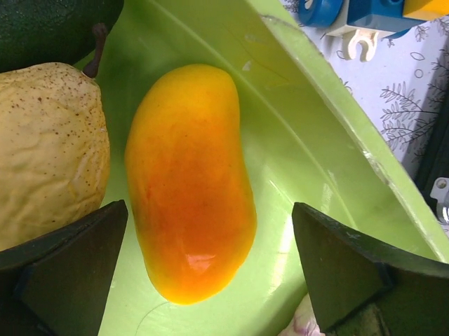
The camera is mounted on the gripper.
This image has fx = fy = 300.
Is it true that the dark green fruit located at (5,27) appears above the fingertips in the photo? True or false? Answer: True.
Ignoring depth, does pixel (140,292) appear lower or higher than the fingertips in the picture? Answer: Lower.
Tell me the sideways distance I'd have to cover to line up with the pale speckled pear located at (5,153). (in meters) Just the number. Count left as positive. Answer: +0.064
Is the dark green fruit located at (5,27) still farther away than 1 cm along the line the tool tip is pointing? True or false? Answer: True.
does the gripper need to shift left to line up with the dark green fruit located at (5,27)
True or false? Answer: True.
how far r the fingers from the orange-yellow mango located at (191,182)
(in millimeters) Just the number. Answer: 28
